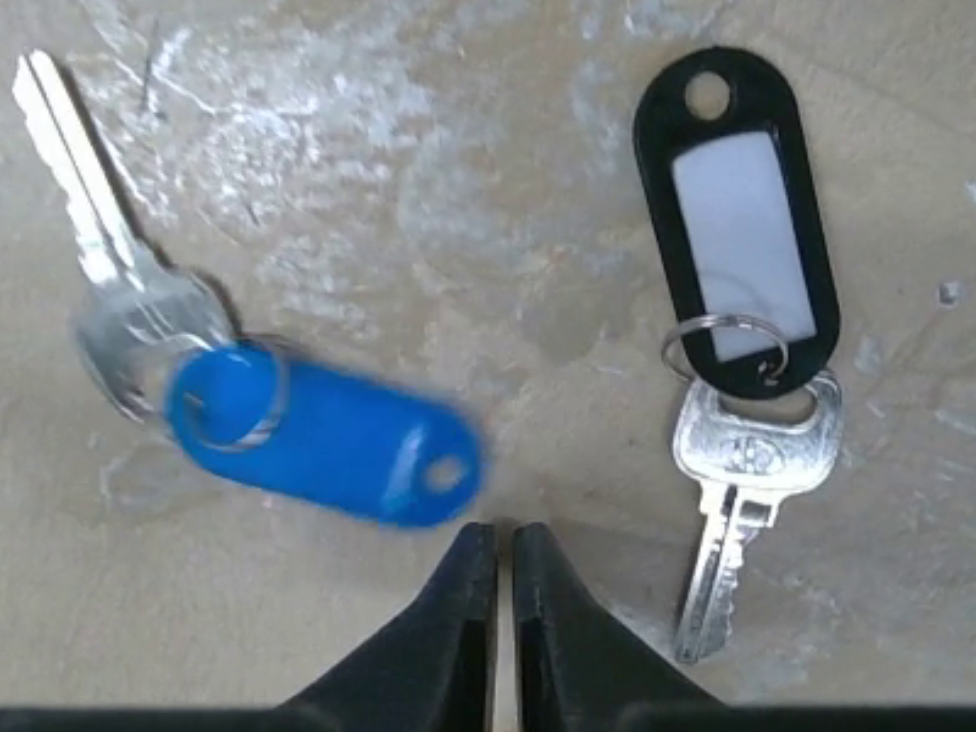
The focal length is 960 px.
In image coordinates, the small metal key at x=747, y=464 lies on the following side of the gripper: right.
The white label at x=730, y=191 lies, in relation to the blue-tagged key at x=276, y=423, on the right side of it in the image.
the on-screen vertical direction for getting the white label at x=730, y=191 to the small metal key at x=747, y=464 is down
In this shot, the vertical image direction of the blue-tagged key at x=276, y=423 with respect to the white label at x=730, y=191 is down.
